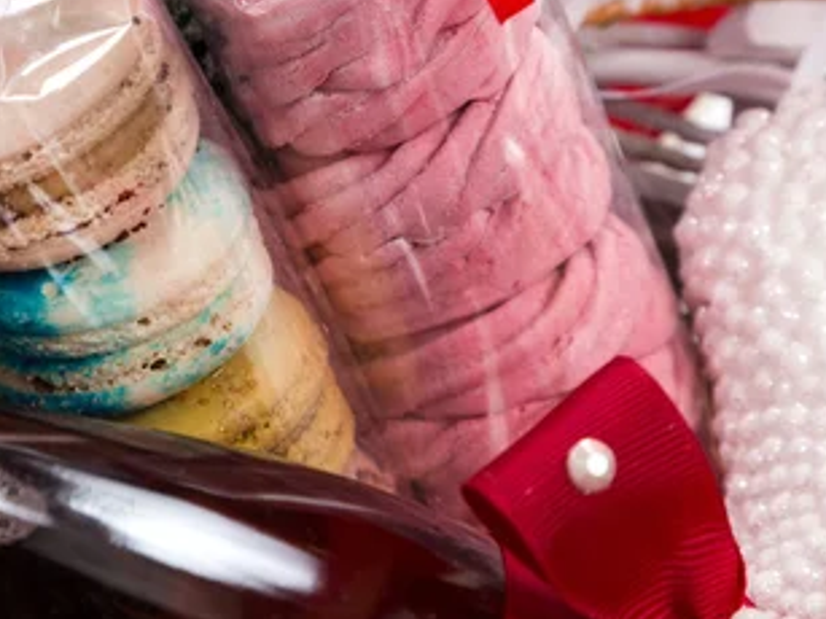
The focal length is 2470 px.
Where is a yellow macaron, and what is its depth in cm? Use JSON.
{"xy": [270, 396], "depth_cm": 35.4}
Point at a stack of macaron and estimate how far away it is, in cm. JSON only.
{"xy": [95, 219], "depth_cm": 33.5}
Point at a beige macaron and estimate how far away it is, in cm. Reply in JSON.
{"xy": [30, 119], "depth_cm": 33.2}
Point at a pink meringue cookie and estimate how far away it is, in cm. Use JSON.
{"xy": [356, 1], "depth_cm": 36.5}
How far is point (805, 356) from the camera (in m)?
0.398
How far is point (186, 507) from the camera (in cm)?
32.6
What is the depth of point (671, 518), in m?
0.325
